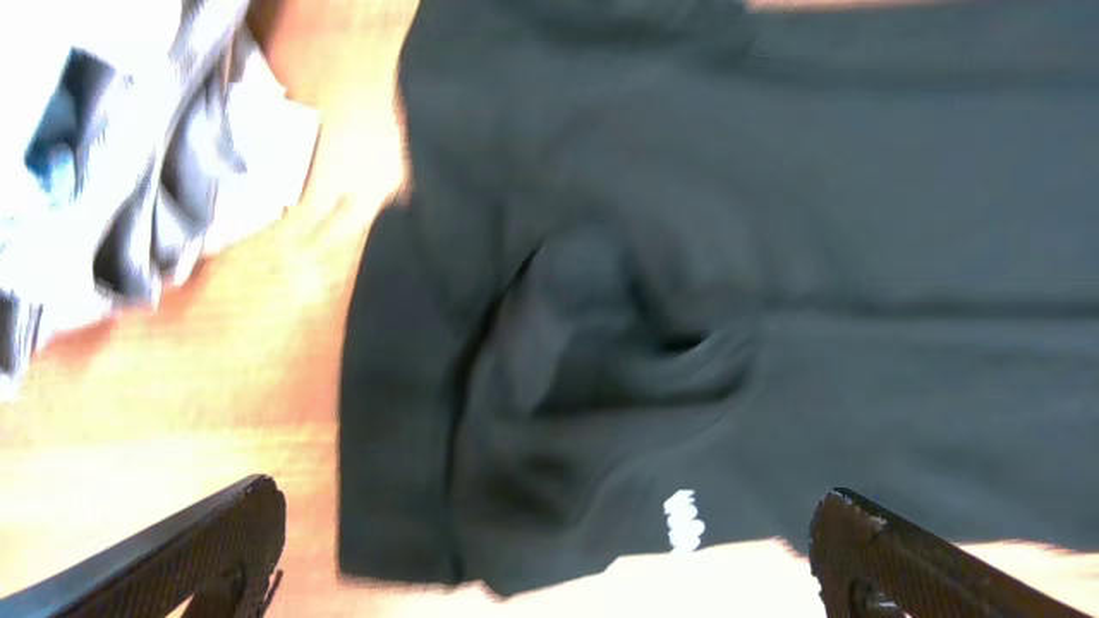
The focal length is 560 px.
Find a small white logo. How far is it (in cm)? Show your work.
Pixel: (684, 524)
Opposite edges: (676, 491), (691, 551)
Apparent size = √((691 - 676)² + (551 - 491)²) = 62 px
Physical size ≈ 3.5 cm
Depth = focal length × physical size / apparent size = 560 × 3.5 / 62 = 31.6 cm
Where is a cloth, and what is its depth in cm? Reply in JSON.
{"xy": [727, 297], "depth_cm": 29.2}
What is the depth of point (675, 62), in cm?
28.0
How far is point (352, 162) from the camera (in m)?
0.282
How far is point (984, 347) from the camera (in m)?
0.297
